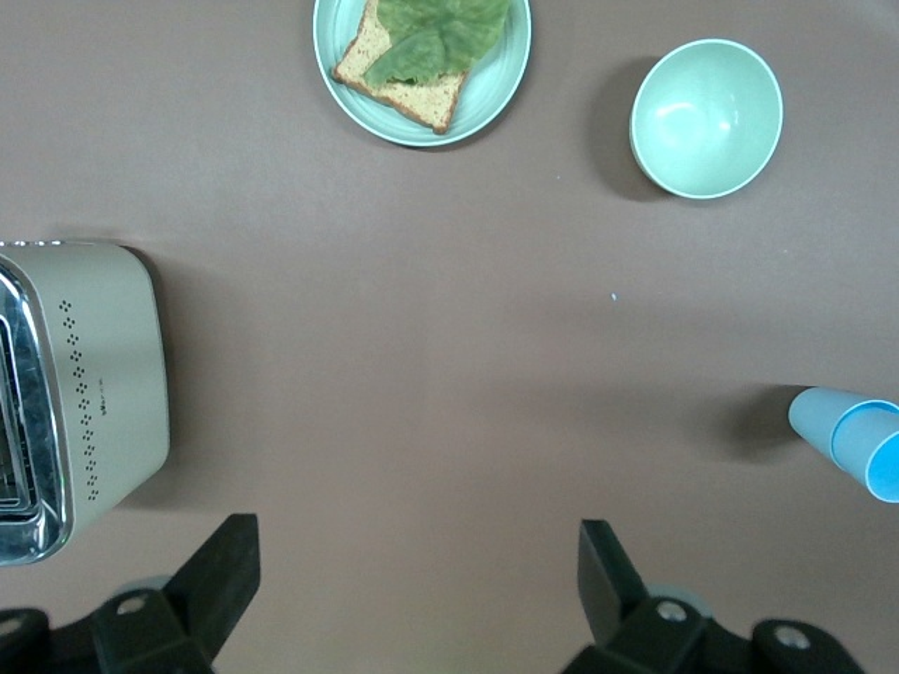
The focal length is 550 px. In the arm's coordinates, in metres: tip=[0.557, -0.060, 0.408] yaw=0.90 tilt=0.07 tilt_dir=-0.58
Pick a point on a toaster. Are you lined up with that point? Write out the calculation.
Toaster: at (82, 364)
Spot straight below the gripper: (442, 341)
Gap right in the image ~ -0.287 m
Gap up in the image ~ 0.007 m (as if seen from straight overhead; perspective puts the point's pixel below the landing spot)
Image right, in the arm's axes = (cos(yaw), sin(yaw)) = (cos(0.90), sin(0.90)) = (0.622, 0.783)
Image up, in the arm's axes = (-sin(yaw), cos(yaw)) = (-0.783, 0.622)
Move = gap right * image right + gap up * image up = -0.287 * (0.622, 0.783) + 0.007 * (-0.783, 0.622) = (-0.184, -0.220) m
New position = tip + move = (0.557, -0.060) + (-0.184, -0.220) = (0.373, -0.280) m
Distance to move = sqrt((-0.184)**2 + (-0.220)**2) = 0.287 m
Lined up (within 0.02 m)? 0.287 >= 0.02, so no
